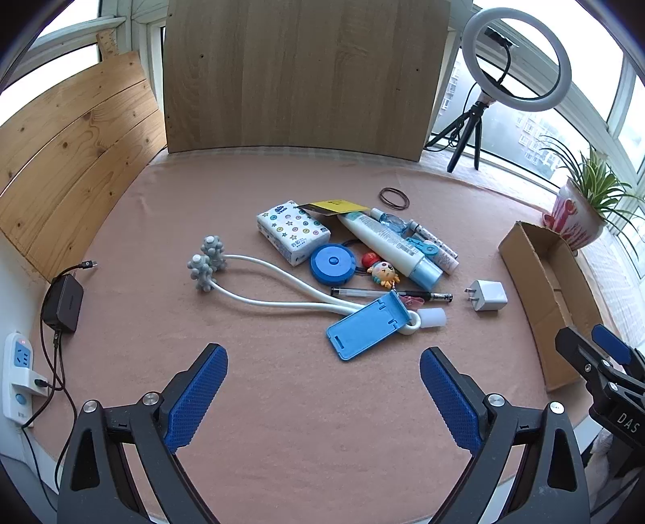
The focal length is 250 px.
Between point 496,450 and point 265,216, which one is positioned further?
point 265,216

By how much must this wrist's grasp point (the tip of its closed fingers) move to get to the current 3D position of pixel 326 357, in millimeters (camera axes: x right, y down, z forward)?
(3, 40, 87)

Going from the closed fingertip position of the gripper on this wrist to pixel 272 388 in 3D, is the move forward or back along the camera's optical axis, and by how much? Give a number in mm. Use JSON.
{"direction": "forward", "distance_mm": 65}

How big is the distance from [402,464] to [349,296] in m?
0.177

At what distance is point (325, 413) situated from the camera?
188 mm

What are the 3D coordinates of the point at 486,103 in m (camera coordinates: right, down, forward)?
(0.359, -0.378, 0.359)

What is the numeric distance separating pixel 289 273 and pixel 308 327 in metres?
0.066

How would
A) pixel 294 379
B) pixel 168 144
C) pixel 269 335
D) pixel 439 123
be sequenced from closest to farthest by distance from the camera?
pixel 294 379 → pixel 269 335 → pixel 168 144 → pixel 439 123

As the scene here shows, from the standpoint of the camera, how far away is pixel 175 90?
31.8 cm

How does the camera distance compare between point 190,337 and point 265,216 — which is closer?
point 190,337

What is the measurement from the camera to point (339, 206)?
1.033ft

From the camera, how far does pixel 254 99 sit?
1.202 feet

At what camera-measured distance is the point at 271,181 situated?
36.3cm

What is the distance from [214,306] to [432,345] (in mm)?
228

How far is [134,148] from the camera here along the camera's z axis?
13.06 inches

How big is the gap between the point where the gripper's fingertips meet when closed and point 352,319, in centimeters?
10.3

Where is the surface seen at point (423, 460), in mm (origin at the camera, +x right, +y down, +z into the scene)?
(90, 168, 164)

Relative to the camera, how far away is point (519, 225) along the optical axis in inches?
11.25

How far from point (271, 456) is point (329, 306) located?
0.150 metres

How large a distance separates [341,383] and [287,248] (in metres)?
0.144

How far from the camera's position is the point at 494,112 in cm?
47.1

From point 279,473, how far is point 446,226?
38.4cm

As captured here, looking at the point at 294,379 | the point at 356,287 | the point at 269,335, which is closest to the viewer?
the point at 294,379

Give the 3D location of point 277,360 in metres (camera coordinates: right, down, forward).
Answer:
(-0.041, 0.077, 0.211)

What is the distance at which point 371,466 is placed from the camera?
161 millimetres

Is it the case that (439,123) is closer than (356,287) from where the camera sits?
No

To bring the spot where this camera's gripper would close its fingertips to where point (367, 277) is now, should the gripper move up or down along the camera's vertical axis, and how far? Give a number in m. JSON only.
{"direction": "up", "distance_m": 0.032}
